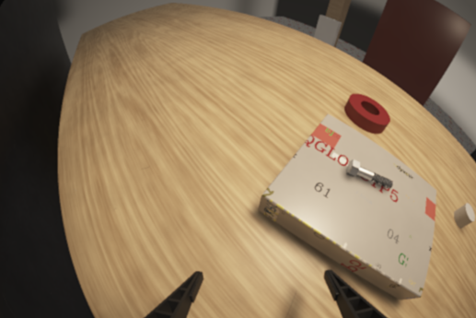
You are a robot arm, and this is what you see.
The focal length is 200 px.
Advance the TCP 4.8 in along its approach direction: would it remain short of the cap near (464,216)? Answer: no
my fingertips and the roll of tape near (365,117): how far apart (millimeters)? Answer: 226 mm
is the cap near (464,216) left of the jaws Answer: no
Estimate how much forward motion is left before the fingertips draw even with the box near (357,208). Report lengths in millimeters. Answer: 40 mm
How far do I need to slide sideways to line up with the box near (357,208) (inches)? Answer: right: 2.9 in
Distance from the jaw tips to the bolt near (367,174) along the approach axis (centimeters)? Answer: 5.3 cm
